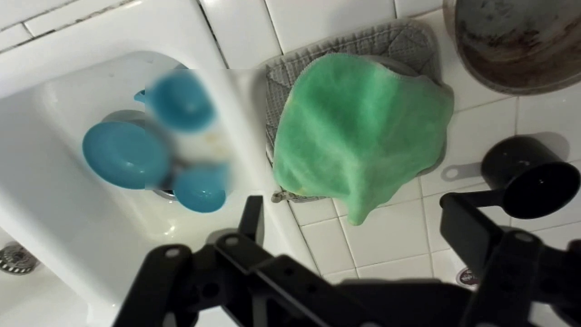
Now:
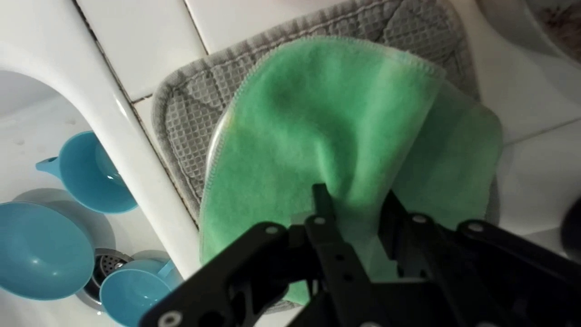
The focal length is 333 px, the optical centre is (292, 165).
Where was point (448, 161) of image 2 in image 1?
[414, 127]
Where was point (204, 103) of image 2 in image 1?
[279, 83]
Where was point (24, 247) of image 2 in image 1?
[118, 152]
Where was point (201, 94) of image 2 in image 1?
[278, 78]
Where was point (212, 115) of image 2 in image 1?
[283, 90]
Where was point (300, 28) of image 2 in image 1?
[340, 43]
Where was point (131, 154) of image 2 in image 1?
[230, 108]
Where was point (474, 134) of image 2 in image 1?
[430, 112]
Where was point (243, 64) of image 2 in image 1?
[304, 62]
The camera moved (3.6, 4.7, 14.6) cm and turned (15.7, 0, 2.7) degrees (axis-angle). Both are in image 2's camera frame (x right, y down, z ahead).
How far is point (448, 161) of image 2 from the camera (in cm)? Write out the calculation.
In image 1: (414, 127)
Lens distortion: small
Without the rotation = (414, 127) rotated by (-15.7, 0, -2.7) degrees = (415, 213)
Shift in y = 213 - 161 = 52 px
Pixels from centre = 213 - 165 = 48 px
Depth = (focal length * move down - pixels from centre * move ahead) / shift = (333 * 4.7 - 48 * 14.6) / 52 = (1565.1 - 700.8) / 52 = 864.3 / 52 = 16.6 cm
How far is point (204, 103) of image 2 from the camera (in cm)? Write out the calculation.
In image 1: (279, 83)
Lens distortion: small
Without the rotation = (279, 83) rotated by (-15.7, 0, -2.7) degrees = (278, 176)
Shift in x = 278 - 204 = 74 px
Pixels from centre = 278 - 292 = -14 px
Depth = (focal length * move right - pixels from centre * move ahead) / shift = (333 * 3.6 - (-14) * 14.6) / 74 = (1198.8 - (-204.4)) / 74 = 1403.2 / 74 = 19.0 cm
